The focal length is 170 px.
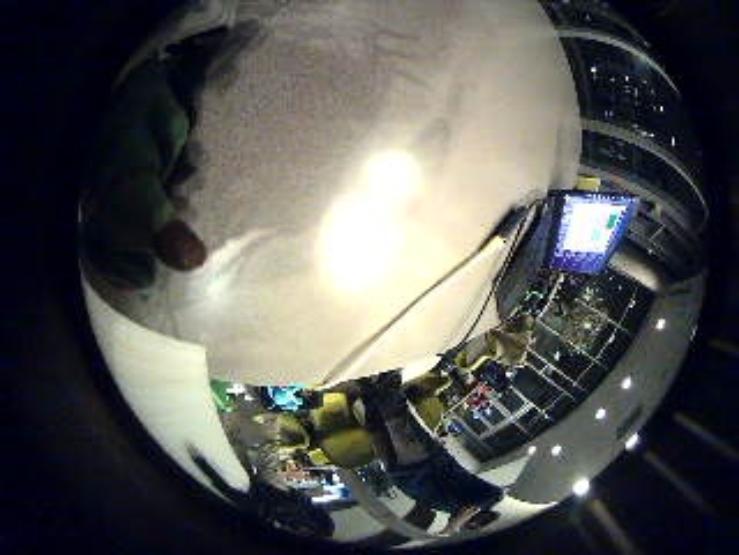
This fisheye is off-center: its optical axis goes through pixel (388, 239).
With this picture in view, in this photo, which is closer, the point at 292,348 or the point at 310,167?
the point at 310,167

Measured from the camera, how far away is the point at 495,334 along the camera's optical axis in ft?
3.536

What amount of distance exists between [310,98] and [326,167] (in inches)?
1.39

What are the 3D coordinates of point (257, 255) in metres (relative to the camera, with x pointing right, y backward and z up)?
(-0.071, -0.076, -0.013)

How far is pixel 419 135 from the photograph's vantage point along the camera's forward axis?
3.94 inches

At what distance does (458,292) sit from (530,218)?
20.4 cm

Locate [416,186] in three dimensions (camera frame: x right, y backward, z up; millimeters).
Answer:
(16, -113, 30)

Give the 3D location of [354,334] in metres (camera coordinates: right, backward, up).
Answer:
(-0.033, -0.136, -0.089)

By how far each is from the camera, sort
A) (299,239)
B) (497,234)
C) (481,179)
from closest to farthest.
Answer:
(299,239) → (481,179) → (497,234)

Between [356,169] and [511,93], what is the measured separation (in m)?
0.196

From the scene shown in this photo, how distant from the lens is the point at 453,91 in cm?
9.9

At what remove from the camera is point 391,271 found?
0.427ft

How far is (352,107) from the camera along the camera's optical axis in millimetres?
75

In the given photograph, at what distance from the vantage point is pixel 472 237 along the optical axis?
174 mm

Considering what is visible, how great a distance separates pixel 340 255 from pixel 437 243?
0.083 metres

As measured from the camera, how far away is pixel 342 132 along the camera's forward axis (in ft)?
0.256

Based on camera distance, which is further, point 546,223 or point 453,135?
point 546,223

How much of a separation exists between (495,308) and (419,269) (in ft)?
1.156

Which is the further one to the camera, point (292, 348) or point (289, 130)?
point (292, 348)

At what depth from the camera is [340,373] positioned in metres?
0.143

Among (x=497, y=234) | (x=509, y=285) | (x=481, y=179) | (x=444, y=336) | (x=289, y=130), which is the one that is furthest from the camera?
(x=509, y=285)

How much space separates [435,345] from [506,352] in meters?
1.302

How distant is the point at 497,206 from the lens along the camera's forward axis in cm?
18.3
